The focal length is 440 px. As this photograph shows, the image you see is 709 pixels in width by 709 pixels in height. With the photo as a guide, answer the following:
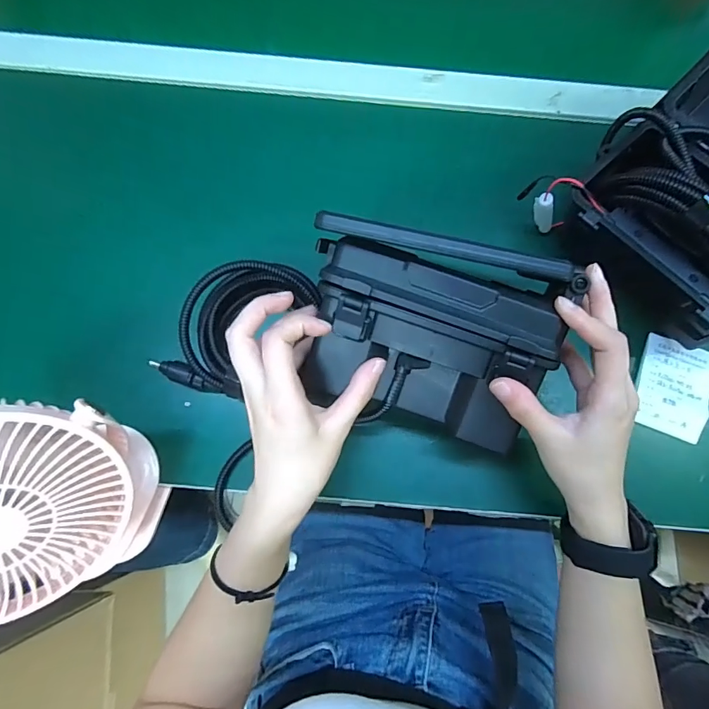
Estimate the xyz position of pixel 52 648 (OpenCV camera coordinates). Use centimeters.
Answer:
(-40.3, 40.0, 62.9)

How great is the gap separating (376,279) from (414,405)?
0.098 meters

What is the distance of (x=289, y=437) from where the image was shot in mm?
285

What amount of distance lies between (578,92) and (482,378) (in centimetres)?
36.0

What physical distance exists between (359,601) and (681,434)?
14.23 inches

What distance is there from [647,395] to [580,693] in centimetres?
24.4

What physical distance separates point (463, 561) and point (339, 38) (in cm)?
107.7

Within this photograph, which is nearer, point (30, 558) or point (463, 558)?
point (30, 558)

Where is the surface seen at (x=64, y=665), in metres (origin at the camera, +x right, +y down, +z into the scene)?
(-0.392, 0.428, 0.636)

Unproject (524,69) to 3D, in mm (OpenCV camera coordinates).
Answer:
(396, -651, 981)

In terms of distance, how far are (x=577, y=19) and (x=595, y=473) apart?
1044 mm

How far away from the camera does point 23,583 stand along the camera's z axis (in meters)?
0.317

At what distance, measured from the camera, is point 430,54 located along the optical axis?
3.359 feet

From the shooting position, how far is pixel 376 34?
1.000 meters

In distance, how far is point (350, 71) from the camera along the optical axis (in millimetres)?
467

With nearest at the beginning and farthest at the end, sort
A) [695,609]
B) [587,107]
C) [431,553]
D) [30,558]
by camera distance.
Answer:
[30,558], [587,107], [431,553], [695,609]

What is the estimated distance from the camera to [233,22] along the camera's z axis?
0.915m

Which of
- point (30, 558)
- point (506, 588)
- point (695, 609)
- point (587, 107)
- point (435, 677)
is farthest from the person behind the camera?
point (695, 609)

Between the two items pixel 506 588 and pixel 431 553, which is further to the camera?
pixel 431 553

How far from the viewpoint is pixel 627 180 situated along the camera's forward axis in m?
0.323

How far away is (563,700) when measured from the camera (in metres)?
0.320

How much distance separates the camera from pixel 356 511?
1.767ft

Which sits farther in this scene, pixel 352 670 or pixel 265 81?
pixel 265 81
